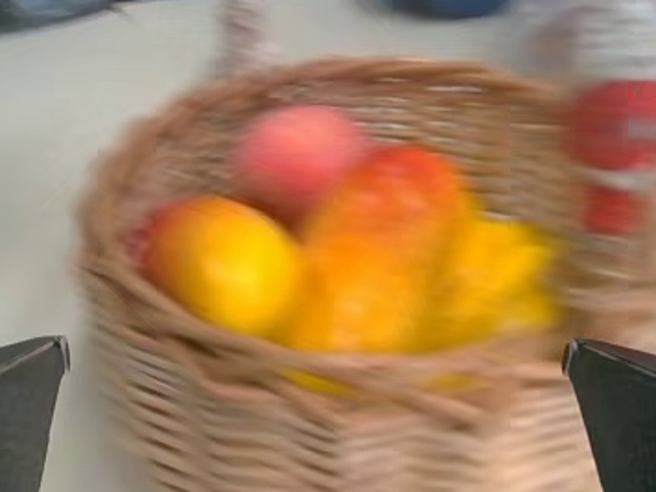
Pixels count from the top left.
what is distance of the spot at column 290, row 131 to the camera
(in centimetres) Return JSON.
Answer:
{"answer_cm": 29.7}
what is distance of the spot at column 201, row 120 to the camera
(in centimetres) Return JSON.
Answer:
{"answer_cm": 30.6}
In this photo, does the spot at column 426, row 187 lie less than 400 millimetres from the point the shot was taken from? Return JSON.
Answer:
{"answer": true}
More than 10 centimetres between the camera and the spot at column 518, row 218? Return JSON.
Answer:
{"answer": true}
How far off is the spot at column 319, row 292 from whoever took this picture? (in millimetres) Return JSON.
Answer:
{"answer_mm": 231}
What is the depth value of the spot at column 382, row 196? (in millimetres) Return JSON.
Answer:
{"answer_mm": 265}
